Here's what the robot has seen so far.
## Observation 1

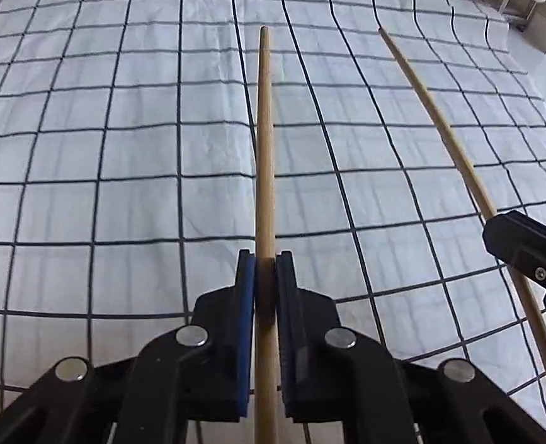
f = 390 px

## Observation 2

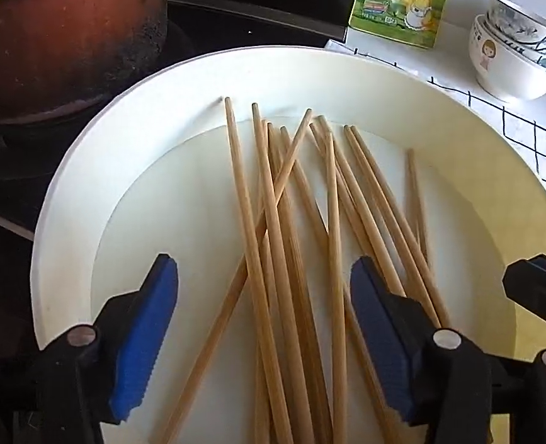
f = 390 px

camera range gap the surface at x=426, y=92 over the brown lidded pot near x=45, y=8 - 4.4in
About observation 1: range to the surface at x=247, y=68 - 10.5in
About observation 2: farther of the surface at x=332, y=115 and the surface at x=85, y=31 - the surface at x=332, y=115
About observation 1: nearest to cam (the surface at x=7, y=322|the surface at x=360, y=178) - the surface at x=7, y=322
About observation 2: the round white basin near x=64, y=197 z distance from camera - 6.2in
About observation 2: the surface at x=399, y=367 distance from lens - 3.1in
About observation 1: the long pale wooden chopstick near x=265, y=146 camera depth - 6.0in
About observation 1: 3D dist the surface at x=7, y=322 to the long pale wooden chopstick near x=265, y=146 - 6.0in
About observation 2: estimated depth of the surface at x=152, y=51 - 8.8in
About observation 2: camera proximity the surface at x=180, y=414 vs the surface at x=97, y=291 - the surface at x=180, y=414
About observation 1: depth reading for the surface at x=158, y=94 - 9.4in
